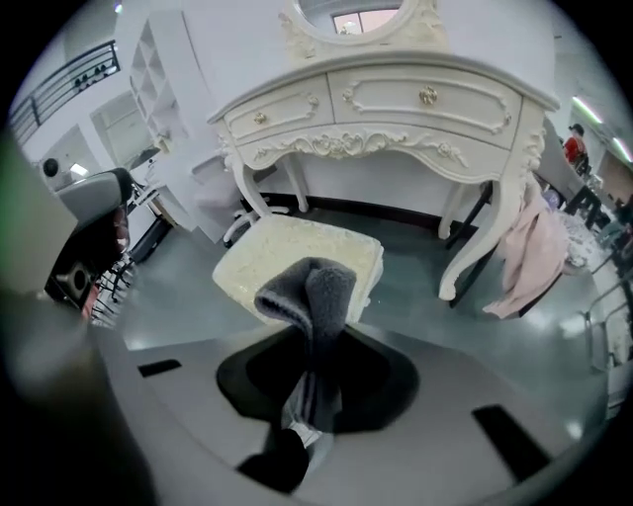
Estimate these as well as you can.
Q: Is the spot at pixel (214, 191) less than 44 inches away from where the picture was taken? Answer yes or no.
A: Yes
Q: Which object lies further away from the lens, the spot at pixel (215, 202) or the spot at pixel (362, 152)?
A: The spot at pixel (215, 202)
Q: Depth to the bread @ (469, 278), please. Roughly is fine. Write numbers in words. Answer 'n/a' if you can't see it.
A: n/a
